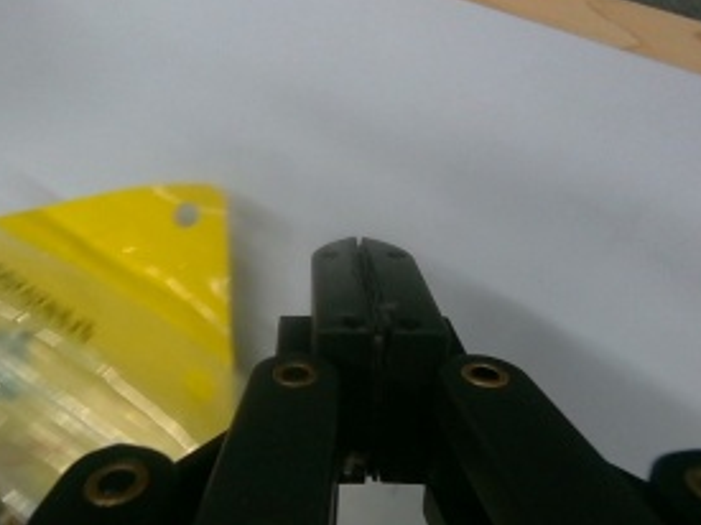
[request] i need the depth for the surface at (493, 243)
Round it.
[reply] 16 cm
[request] For this image, determine the depth of the surface at (98, 118). Round it.
[reply] 19 cm
[request] Compute the depth of the surface at (370, 383) in camera coordinates. Round it.
[reply] 8 cm
[request] what is distance of the surface at (539, 49) to the camera
Round it.
[reply] 19 cm
